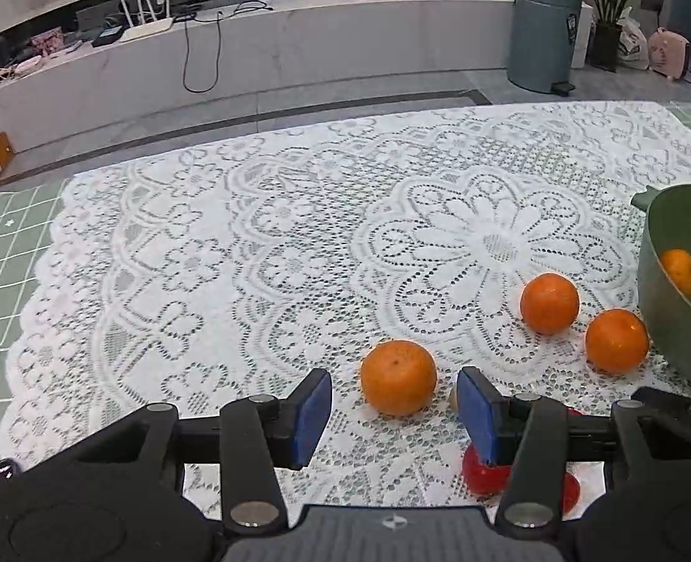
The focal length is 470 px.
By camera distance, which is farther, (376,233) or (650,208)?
(376,233)

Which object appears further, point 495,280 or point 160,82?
point 160,82

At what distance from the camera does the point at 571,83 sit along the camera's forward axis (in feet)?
5.320

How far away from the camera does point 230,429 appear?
93 mm

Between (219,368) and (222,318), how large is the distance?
0.045m

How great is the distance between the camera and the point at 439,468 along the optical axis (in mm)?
262

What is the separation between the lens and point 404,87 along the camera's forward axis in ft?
5.226

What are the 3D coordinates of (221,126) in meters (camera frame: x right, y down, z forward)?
(-0.422, -0.511, 1.466)

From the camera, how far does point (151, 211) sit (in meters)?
0.462

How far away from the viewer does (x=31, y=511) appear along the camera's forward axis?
0.179 ft

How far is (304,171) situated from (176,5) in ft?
5.005

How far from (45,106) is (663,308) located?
76.86 inches

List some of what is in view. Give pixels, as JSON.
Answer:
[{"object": "lace tablecloth", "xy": [279, 238]}]

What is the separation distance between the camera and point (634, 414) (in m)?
0.084

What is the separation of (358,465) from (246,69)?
62.61 inches

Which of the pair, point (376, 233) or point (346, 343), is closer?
point (346, 343)

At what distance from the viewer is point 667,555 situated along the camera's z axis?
0.043 m

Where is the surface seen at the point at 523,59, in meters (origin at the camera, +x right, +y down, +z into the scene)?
(0.653, -0.831, 1.517)
